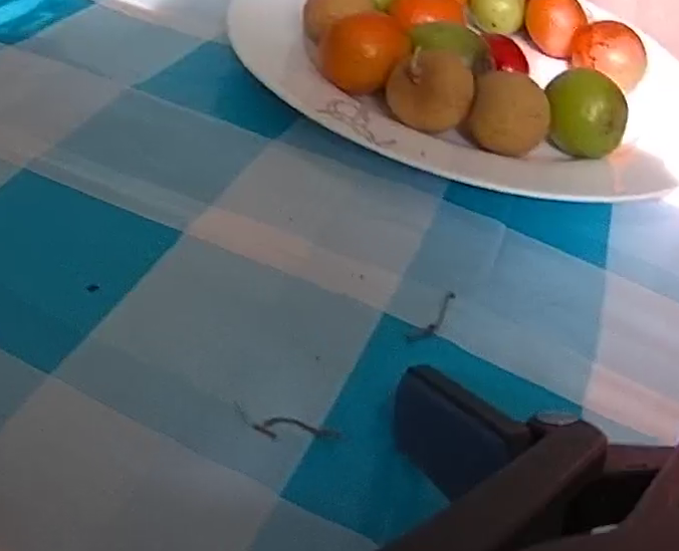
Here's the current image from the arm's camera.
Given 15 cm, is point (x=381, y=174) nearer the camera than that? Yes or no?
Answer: No.
